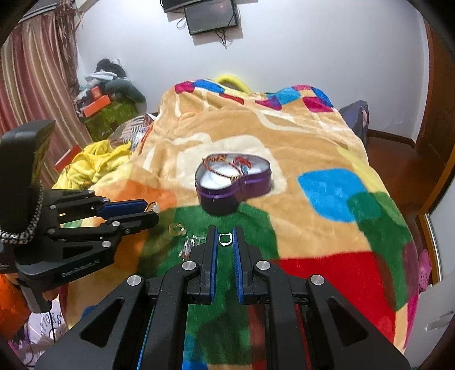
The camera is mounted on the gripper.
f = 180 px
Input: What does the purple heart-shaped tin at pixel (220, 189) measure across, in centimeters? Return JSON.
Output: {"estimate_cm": 9.8}
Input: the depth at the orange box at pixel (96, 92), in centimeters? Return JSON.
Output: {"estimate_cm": 111.6}
